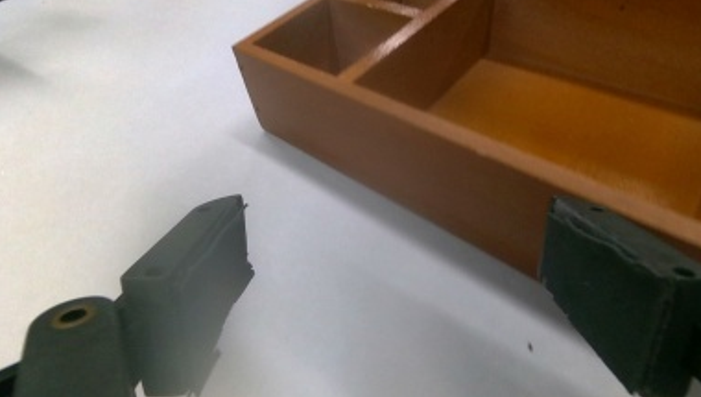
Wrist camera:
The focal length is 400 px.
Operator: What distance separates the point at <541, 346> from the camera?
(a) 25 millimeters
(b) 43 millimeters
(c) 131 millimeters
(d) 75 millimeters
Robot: (c)
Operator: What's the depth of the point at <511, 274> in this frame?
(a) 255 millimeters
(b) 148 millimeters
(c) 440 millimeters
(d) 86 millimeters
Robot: (b)
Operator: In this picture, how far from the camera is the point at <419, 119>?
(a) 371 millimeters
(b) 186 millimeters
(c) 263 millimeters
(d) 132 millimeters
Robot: (d)
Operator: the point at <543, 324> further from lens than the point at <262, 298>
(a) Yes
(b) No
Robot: (b)
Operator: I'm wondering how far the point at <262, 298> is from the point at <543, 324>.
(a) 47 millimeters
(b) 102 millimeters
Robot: (b)
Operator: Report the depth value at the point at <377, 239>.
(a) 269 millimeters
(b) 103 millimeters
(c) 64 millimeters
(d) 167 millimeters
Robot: (d)
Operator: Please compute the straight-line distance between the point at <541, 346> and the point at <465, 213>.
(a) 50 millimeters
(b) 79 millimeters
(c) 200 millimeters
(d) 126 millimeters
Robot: (a)
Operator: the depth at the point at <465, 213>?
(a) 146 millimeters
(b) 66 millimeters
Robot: (a)
